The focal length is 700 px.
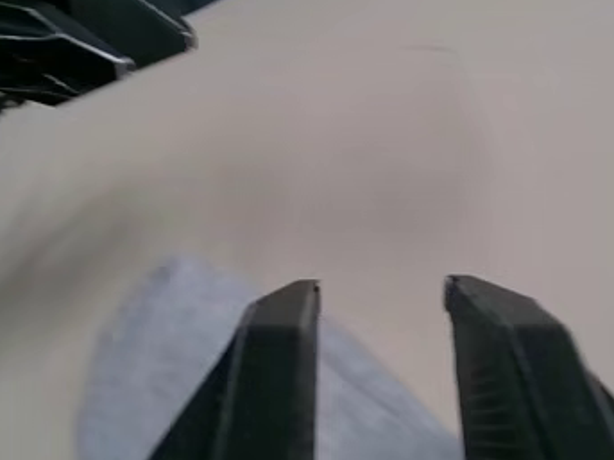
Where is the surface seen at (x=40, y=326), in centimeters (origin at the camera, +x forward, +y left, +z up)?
(30.9, 11.5, -4.2)

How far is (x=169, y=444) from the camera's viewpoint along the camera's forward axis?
68 millimetres

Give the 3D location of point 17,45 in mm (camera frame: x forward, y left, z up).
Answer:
(196, 79, 50)

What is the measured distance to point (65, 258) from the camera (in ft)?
1.167

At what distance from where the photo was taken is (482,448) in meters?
0.078

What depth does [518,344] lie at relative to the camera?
0.234 feet

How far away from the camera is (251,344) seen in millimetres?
76

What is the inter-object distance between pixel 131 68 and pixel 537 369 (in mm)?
147

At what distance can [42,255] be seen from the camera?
1.201 feet

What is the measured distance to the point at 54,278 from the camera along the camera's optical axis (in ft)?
1.120

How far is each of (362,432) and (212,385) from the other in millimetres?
123

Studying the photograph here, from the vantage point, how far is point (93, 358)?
0.884ft

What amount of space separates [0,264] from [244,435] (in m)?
0.345

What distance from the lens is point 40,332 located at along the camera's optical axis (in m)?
0.304

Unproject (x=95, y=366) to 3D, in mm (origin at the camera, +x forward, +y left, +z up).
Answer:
(265, 78, -50)
